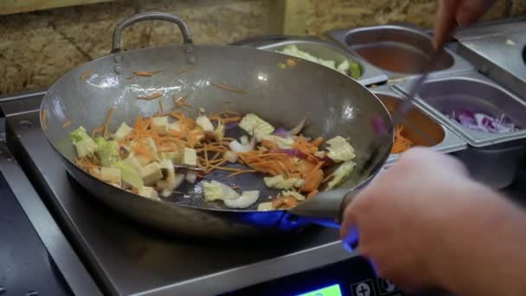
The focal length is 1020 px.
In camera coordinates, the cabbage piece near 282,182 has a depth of 96.9cm.
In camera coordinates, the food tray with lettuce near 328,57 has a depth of 119.8cm.
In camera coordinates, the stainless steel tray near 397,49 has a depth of 128.5cm.
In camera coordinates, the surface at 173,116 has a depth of 104.0cm.
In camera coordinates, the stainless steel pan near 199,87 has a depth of 106.0cm.
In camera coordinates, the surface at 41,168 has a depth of 96.5cm.
